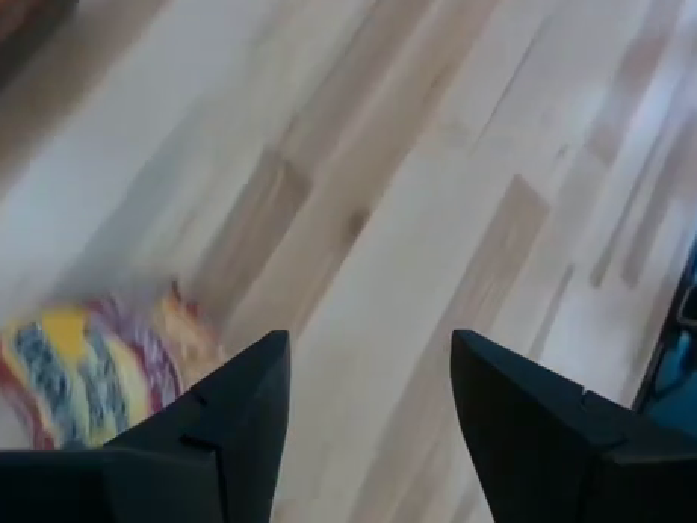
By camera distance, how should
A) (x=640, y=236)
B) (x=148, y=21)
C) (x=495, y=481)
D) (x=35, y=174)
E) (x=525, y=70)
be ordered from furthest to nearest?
(x=640, y=236), (x=525, y=70), (x=148, y=21), (x=35, y=174), (x=495, y=481)

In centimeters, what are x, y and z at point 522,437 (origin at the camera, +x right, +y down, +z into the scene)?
(2.7, 2.7, 7.7)

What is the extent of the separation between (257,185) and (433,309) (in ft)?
0.506

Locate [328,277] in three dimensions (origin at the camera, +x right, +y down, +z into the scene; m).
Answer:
(-0.013, 0.010, 0.319)

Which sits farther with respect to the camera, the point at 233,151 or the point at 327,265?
the point at 327,265

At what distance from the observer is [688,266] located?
0.508 m

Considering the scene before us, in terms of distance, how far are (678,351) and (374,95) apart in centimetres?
36.8

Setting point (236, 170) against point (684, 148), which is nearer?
point (236, 170)

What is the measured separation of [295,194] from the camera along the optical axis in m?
0.310

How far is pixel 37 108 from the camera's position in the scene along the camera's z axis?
0.797ft

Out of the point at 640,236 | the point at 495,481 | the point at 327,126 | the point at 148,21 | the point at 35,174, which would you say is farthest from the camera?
the point at 640,236

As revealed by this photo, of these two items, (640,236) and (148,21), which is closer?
(148,21)

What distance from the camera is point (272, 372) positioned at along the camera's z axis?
8.4 centimetres

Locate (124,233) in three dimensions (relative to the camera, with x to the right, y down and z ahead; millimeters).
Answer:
(-122, -15, 261)

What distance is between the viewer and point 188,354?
238mm

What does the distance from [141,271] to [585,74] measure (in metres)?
0.414

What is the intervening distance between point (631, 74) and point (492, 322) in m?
0.294

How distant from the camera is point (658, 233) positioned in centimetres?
49.2

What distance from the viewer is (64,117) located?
0.249 m

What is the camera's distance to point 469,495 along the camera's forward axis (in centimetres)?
36.9

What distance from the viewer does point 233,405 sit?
69 mm

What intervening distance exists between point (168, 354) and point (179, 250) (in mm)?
67

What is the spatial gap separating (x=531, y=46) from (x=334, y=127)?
0.684 feet
